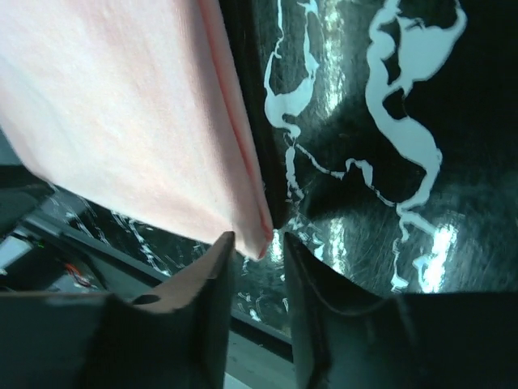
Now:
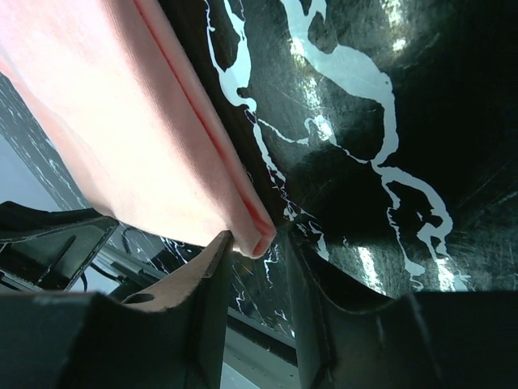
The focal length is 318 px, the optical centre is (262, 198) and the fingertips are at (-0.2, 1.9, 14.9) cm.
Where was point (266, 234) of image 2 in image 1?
[268, 238]
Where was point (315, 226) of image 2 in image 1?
[318, 237]
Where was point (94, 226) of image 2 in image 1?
[25, 194]
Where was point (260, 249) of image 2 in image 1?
[263, 252]
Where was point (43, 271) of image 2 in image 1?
out of view
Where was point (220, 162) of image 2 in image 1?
[246, 176]
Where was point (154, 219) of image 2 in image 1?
[134, 203]
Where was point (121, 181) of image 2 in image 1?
[94, 156]
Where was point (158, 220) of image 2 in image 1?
[139, 205]
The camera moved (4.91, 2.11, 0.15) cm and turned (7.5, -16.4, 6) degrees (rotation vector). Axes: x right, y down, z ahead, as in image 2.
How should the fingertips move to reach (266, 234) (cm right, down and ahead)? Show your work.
In image 1: (268, 238)
Lens distortion: small
With the camera's turn undone = (268, 238) rotated by (-7.5, 16.4, -6) degrees = (370, 279)
Parallax in x = 370 - 266 = 104 px
Pixels from centre = 370 - 262 = 108 px
Depth = (focal length × move right - pixels from centre × move ahead) / parallax = (318 × 4.91 - 108 × 0.15) / 104 = (1561.38 - 16.2) / 104 = 1545.18 / 104 = 14.9 cm
Right of the camera = (x - centre x) × depth / focal length = (266 - 262) × 14.9 / 318 = 0.2 cm
Down from the camera = (y - centre y) × depth / focal length = (234 - 198) × 14.9 / 318 = 1.7 cm
From the fingertips = (right, down, depth) - fingertips = (0.2, 1.7, 14.9) - (-0.2, 1.9, 14.9) = (0.4, -0.2, 0.0) cm
Between the fingers? yes
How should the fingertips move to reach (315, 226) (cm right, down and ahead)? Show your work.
In image 1: (318, 237)
Lens distortion: small
With the camera's turn undone = (318, 237) rotated by (-7.5, 16.4, -6) degrees = (429, 275)
Parallax in x = 429 - 315 = 114 px
Pixels from centre = 429 - 262 = 167 px
Depth = (focal length × move right - pixels from centre × move ahead) / parallax = (318 × 4.91 - 167 × 0.15) / 114 = (1561.38 - 25.05) / 114 = 1536.33 / 114 = 13.5 cm
Right of the camera = (x - centre x) × depth / focal length = (315 - 262) × 13.5 / 318 = 2.2 cm
Down from the camera = (y - centre y) × depth / focal length = (226 - 198) × 13.5 / 318 = 1.2 cm
From the fingertips = (right, down, depth) - fingertips = (2.2, 1.2, 13.5) - (-0.2, 1.9, 14.9) = (2.4, -0.7, -1.4) cm
Between the fingers? maybe
